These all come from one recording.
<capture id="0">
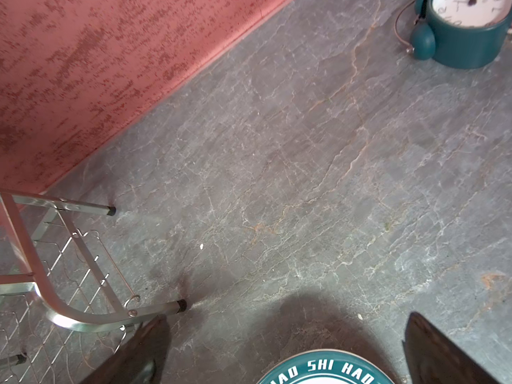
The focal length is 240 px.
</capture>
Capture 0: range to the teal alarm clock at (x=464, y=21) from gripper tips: 0.303 meters
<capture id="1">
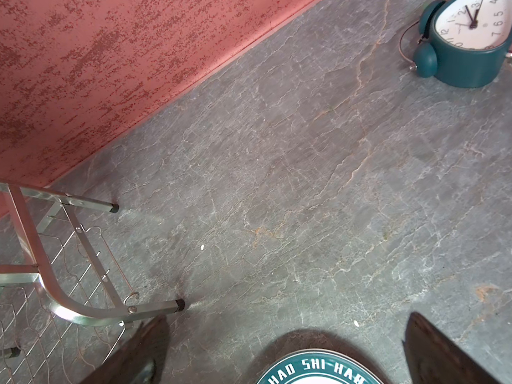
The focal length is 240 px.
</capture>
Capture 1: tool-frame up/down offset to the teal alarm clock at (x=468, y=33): up: 0.113 meters
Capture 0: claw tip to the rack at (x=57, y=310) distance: 0.261 meters
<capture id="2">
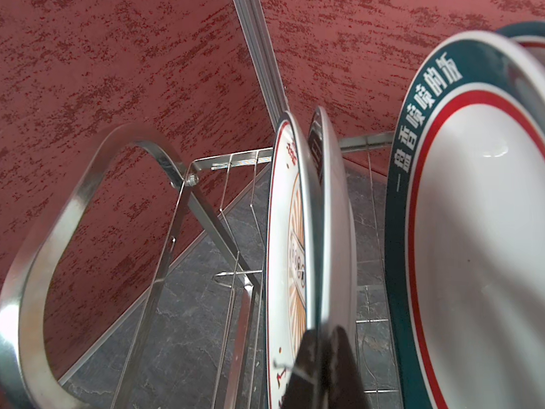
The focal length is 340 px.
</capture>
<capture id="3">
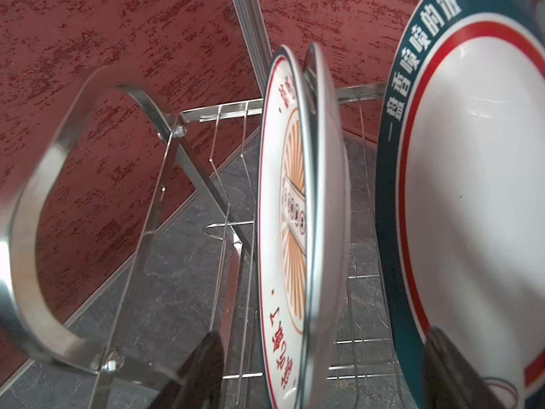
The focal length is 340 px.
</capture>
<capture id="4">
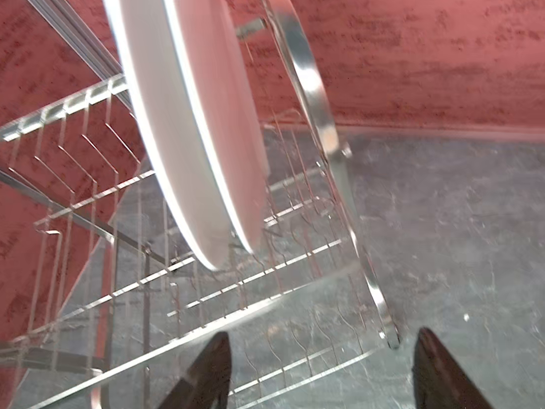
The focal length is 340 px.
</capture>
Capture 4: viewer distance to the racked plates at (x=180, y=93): 0.145 meters
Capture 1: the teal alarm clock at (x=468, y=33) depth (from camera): 0.246 meters
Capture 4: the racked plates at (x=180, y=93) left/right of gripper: left
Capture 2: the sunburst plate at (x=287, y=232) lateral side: left
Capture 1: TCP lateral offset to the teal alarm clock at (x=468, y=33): right: 0.192 meters
